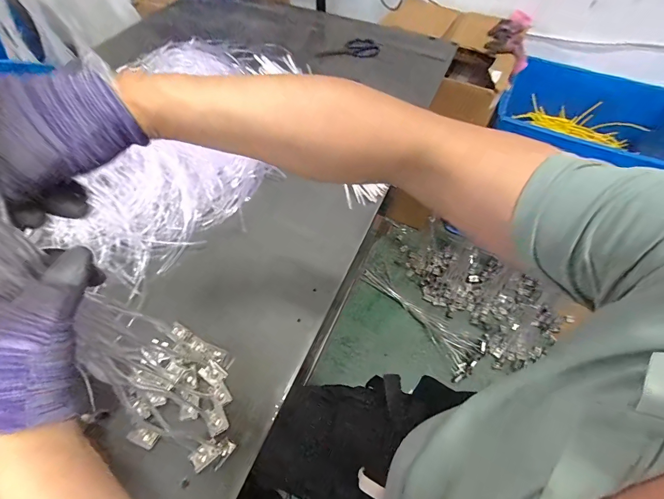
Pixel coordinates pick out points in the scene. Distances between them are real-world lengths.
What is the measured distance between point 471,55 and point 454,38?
0.157 meters

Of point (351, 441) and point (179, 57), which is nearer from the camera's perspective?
point (351, 441)

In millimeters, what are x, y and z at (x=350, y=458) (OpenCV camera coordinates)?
(32, 356, 582)

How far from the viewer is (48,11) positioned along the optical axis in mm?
1890

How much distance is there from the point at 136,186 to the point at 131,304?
0.739 feet

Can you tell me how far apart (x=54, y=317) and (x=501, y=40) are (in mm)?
1354

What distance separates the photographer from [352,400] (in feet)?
2.003

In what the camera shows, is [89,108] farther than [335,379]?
No

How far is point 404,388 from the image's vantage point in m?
1.205

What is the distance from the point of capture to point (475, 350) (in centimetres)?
124.1

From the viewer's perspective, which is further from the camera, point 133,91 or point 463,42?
point 463,42

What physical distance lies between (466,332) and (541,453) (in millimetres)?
1172

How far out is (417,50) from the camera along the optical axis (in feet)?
3.367

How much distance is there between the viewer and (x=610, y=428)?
165 millimetres

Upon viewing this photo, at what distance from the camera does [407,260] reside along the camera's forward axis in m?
1.500

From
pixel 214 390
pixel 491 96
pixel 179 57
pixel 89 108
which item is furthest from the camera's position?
pixel 491 96

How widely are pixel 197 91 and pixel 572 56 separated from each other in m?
1.563

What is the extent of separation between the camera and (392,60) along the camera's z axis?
1.041 meters

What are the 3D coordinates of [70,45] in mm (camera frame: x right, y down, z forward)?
(-1538, -1194, 2009)

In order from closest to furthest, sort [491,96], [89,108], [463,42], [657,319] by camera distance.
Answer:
[657,319] → [89,108] → [491,96] → [463,42]

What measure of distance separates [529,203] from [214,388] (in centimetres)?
46.3

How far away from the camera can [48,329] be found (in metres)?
0.219

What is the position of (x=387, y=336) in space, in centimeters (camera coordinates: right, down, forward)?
(21.1, 33.4, 131.0)
